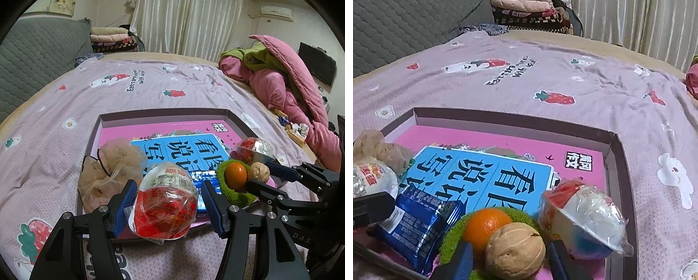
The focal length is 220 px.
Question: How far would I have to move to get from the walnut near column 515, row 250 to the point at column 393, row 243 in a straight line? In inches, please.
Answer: The real-world distance between the walnut near column 515, row 250 and the point at column 393, row 243 is approximately 3.7 in.

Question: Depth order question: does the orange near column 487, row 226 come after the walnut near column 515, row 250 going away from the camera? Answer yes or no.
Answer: Yes.

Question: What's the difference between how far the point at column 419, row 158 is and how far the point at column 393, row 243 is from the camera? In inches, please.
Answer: The extra depth of the point at column 419, row 158 over the point at column 393, row 243 is 5.0 in.

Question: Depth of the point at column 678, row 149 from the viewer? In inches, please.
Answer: The distance from the camera to the point at column 678, row 149 comes out to 12.0 in.

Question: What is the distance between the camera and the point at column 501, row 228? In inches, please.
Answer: The point at column 501, row 228 lies at roughly 4.4 in from the camera.

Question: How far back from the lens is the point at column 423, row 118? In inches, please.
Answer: In this image, the depth of the point at column 423, row 118 is roughly 12.6 in.

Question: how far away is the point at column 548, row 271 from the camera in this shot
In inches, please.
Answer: The camera depth at the point at column 548, row 271 is 5.2 in.

